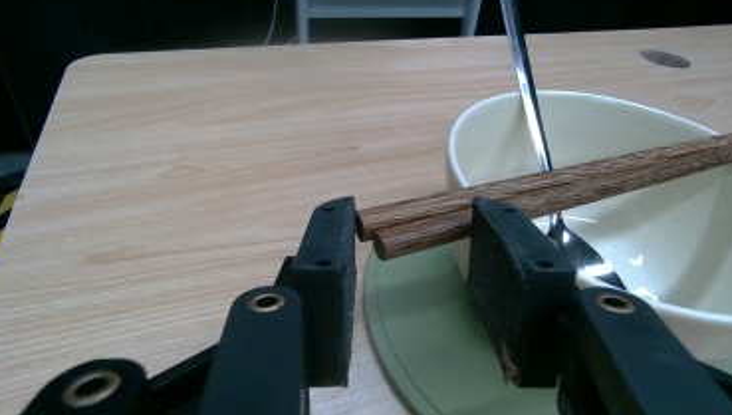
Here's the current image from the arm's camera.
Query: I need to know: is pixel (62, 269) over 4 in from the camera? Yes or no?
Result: Yes.
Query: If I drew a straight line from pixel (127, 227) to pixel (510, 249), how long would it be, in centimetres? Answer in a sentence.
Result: The distance from pixel (127, 227) to pixel (510, 249) is 18.6 cm.
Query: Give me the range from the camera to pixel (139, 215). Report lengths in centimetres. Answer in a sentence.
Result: Looking through the camera, pixel (139, 215) is about 21.0 cm away.
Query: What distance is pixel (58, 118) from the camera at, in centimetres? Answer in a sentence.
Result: Pixel (58, 118) has a depth from the camera of 27.0 cm.
